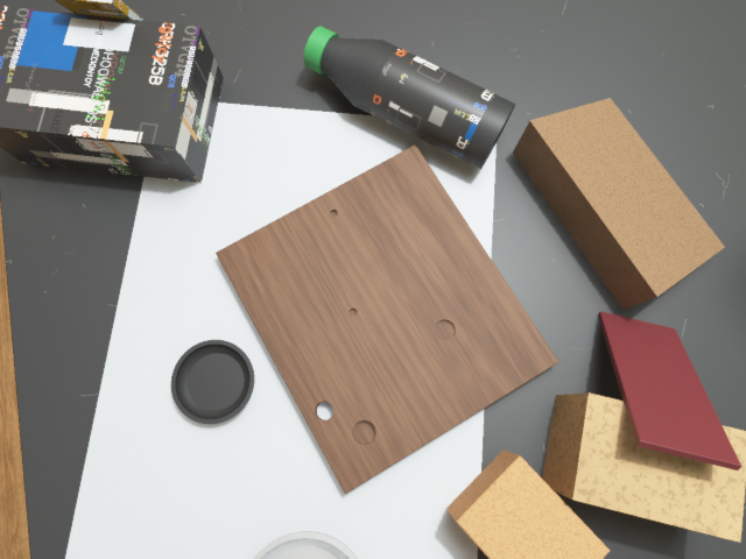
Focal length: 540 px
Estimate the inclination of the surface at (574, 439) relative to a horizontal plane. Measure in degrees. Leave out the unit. 90
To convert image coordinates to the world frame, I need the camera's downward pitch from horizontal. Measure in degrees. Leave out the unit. 77
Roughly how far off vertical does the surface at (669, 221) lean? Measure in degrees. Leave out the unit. 63
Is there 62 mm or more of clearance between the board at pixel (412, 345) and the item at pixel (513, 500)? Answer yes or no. No.
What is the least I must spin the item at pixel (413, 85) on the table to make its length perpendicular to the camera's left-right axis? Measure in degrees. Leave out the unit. 61
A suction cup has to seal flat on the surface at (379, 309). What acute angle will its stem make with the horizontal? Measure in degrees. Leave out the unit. 90
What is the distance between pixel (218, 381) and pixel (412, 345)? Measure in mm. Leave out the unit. 132
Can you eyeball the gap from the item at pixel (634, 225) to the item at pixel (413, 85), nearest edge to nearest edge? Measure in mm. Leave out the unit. 14
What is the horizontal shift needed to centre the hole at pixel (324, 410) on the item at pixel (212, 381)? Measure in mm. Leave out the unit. 77
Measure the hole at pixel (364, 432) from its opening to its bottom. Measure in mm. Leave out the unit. 6
